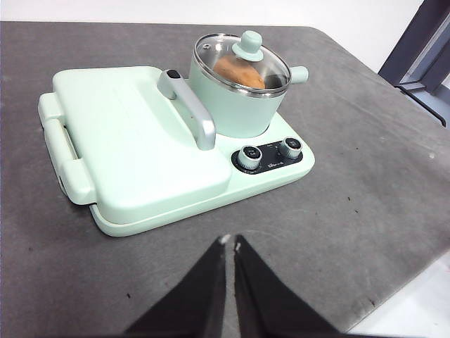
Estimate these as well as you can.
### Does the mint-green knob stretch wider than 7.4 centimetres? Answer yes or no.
No.

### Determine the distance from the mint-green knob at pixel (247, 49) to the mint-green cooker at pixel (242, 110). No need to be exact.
Looks like 9 centimetres.

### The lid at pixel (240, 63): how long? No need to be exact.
It comes to about 15 centimetres.

